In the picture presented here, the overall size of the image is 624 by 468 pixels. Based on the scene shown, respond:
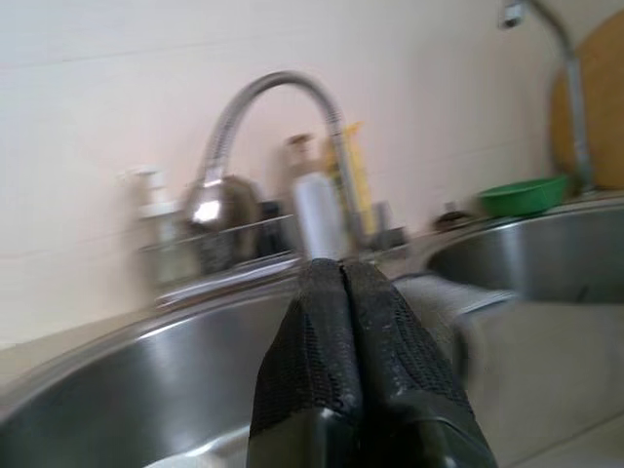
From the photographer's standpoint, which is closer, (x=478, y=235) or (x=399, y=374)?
(x=399, y=374)

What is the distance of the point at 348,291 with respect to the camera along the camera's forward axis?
0.077 metres

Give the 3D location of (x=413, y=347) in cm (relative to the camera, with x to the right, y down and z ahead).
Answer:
(1.6, 1.8, 6.3)

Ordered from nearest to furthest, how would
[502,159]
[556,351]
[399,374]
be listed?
[399,374]
[556,351]
[502,159]

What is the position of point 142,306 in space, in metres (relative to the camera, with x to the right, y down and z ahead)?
(-0.234, 0.098, 0.535)

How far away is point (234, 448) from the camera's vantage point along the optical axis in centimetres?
43.1

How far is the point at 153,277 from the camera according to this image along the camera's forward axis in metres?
0.504

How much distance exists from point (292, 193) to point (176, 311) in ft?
0.701

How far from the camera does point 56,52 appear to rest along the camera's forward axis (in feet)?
1.625

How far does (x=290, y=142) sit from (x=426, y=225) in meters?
0.274

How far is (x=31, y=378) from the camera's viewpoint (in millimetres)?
368

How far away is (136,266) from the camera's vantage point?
20.85 inches

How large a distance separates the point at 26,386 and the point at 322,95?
0.422 meters

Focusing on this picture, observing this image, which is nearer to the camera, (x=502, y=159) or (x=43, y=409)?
(x=43, y=409)

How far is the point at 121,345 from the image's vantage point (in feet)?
1.373

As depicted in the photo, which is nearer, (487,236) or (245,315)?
(245,315)

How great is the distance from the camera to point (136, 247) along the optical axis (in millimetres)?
529

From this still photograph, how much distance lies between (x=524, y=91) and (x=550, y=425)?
0.759 meters

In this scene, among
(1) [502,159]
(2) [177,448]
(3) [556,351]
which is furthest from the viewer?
(1) [502,159]

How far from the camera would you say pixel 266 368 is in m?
0.066

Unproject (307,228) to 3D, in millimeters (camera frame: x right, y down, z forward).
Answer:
(-10, -8, 541)

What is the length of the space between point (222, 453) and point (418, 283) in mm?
278

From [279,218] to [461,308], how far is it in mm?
283
